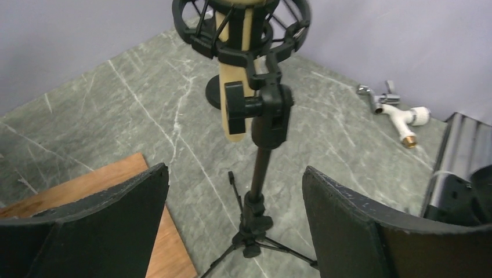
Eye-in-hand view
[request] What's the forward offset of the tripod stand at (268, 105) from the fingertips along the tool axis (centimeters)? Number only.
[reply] 1.2
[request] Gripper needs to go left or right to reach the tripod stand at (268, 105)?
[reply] right
